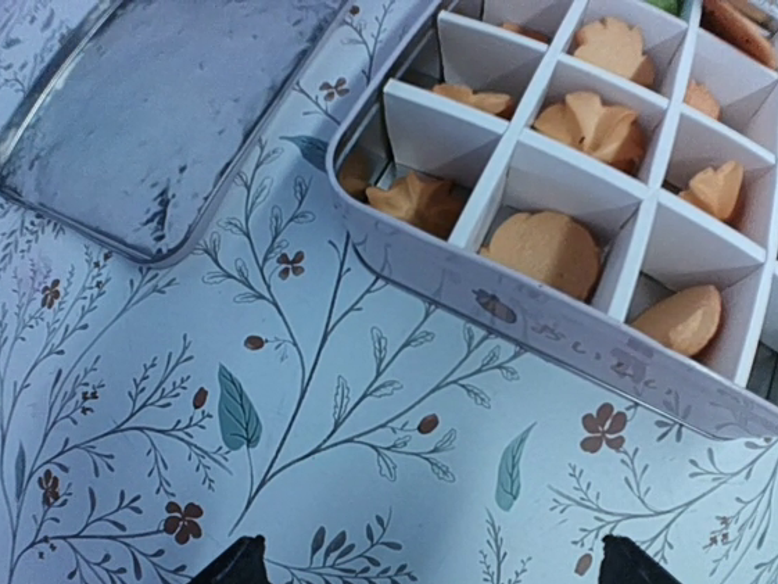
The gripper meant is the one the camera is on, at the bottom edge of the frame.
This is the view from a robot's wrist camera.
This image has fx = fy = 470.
The forward distance from the fingertips along the gripper's pointing direction to the divided tin near (x=777, y=373) is 0.074 meters.
Getting the TCP in line with the divided tin near (x=777, y=373) takes 0.142 meters right and 0.001 meters up.
